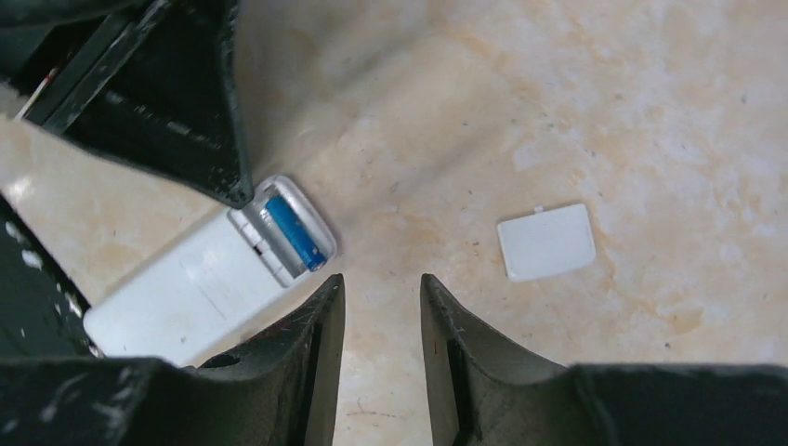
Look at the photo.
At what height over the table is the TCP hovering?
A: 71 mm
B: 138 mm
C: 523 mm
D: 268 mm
A
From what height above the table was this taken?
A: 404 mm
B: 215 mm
B
